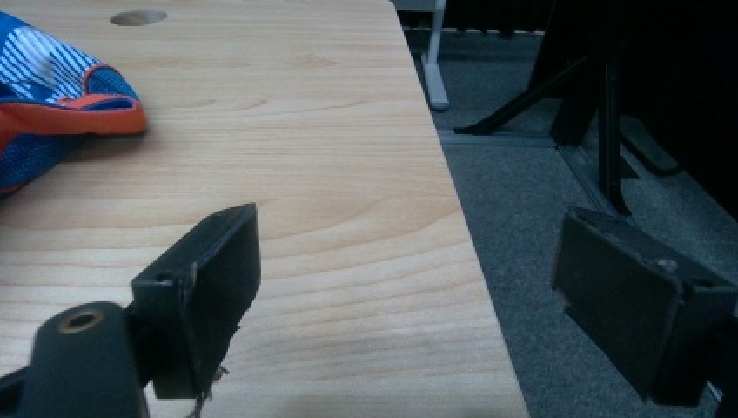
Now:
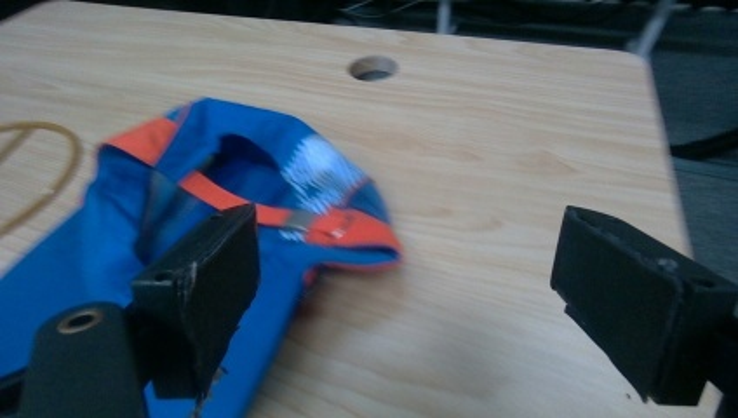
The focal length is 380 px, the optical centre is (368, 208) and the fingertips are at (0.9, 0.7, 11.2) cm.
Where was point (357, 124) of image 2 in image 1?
[116, 55]
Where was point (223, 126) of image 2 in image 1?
out of view
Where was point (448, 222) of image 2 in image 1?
[213, 107]
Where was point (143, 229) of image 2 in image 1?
out of view
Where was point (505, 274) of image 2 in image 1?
[270, 132]
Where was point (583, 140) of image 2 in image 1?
[343, 45]
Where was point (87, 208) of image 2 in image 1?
out of view
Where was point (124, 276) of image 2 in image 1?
out of view
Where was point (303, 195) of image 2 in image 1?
[27, 96]
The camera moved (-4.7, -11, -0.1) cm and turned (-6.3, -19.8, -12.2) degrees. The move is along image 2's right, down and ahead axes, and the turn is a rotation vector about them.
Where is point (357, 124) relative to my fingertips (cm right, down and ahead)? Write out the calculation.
In image 1: (116, 55)
Lens distortion: small
Corrected for the turn = (116, 55) rotated by (6.3, 19.8, 12.2) degrees = (303, -5)
Disparity in y = -5 − 124 = -129 px
Pixels from centre = -5 − 208 = -213 px
Depth = (focal length × move down − pixels from centre × move ahead) ÷ disparity = (380 × (-11) − (-213) × (-0.1)) ÷ (-129) = (-4180 − 21.3) ÷ (-129) = -4201.3 ÷ (-129) = 32.6 cm
Right of the camera = (x − centre x) × depth ÷ focal length = (357 − 368) × 32.6 ÷ 380 = -0.9 cm
Down from the camera = (y − centre y) × depth ÷ focal length = (124 − 208) × 32.6 ÷ 380 = -7.2 cm
From the fingertips = (right, down, depth) − fingertips = (-0.9, -7.2, 32.6) − (0.9, 0.7, 11.2) = (-1.8, -7.9, 21.4) cm
Is that point where the fingertips would close? no
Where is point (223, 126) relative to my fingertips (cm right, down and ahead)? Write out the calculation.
In image 1: out of view, so can't triangulate
Estimated depth ≈ 25.2 cm
Right of the camera = (x − centre x) × depth ÷ focal length = (223 − 368) × 25.2 ÷ 380 = -9.6 cm
Down from the camera = (y − centre y) × depth ÷ focal length = (126 − 208) × 25.2 ÷ 380 = -5.4 cm
From the fingertips = (right, down, depth) − fingertips = (-9.6, -5.4, 25.2) − (0.9, 0.7, 11.2) = (-10.5, -6.1, 14.0) cm
Is that point where the fingertips would close? no
